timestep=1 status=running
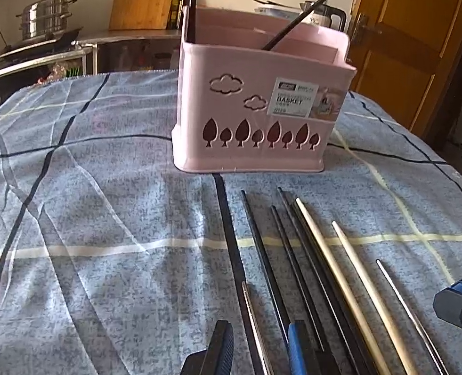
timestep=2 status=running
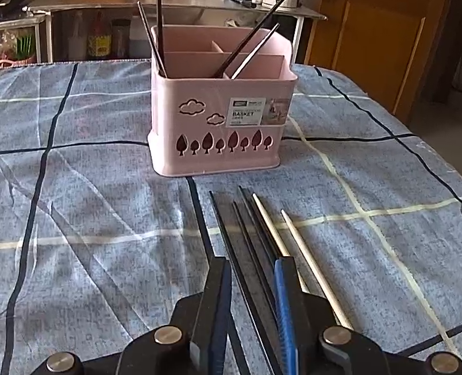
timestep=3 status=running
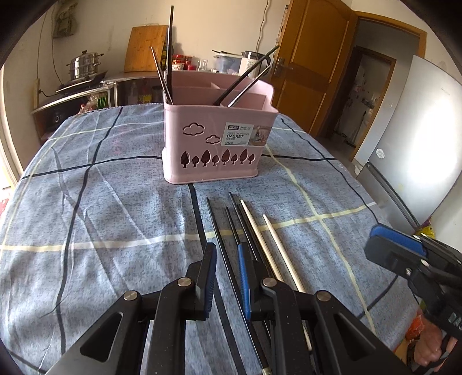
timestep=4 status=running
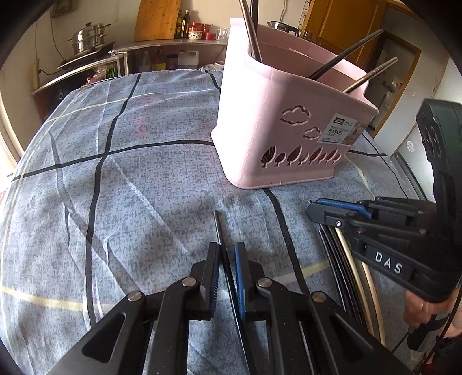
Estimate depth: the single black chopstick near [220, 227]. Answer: 135 millimeters
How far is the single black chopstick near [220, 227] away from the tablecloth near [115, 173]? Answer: 114 millimeters
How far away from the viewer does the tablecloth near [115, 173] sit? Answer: 145 millimeters
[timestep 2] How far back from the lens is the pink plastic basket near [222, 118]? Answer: 357 millimeters
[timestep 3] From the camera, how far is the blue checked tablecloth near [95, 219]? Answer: 165 millimeters
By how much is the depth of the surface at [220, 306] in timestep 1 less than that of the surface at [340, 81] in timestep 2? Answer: 546 millimeters
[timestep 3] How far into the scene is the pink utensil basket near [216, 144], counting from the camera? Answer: 217 millimeters
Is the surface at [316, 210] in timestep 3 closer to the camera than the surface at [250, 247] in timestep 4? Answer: No
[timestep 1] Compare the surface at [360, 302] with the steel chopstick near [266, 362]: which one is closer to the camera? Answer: The steel chopstick near [266, 362]
